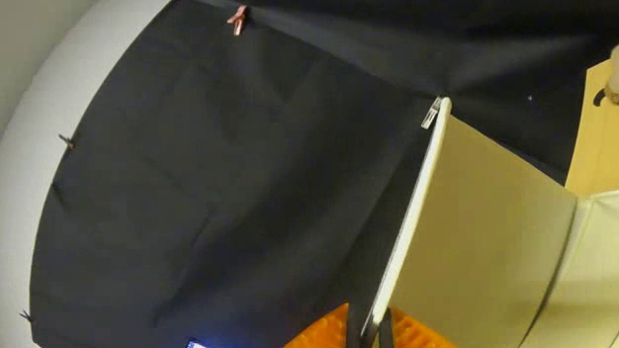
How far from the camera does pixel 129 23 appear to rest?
1.115 metres

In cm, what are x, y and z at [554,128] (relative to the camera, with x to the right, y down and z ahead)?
(68.9, -15.6, 72.8)

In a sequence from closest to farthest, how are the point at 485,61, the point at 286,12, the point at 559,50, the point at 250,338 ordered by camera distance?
the point at 559,50 → the point at 485,61 → the point at 250,338 → the point at 286,12

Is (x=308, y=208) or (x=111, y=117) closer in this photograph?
(x=308, y=208)

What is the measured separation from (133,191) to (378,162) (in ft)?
2.520

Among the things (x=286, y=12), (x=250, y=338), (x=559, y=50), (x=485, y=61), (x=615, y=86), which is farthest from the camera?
(x=286, y=12)

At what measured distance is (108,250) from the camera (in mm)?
905

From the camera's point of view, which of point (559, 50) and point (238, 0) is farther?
point (238, 0)

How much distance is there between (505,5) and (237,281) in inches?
40.64

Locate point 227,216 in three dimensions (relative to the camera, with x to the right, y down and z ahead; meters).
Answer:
(-0.233, 0.133, 0.893)

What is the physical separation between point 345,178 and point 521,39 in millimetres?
625

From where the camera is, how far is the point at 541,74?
25.49 inches

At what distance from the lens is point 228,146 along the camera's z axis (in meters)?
0.935

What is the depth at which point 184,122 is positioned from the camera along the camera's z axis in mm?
972

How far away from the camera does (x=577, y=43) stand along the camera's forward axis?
47.9 centimetres

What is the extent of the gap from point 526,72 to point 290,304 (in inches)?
37.82

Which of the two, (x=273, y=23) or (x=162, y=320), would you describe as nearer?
(x=162, y=320)

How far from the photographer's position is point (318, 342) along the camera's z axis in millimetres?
104

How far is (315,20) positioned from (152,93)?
61.4 cm

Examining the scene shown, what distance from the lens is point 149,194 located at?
3.062 ft

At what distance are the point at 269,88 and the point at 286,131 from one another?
17.4 cm

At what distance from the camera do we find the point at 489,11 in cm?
55.5

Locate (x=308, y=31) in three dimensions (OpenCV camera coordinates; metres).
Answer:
(-0.023, -0.520, 0.947)
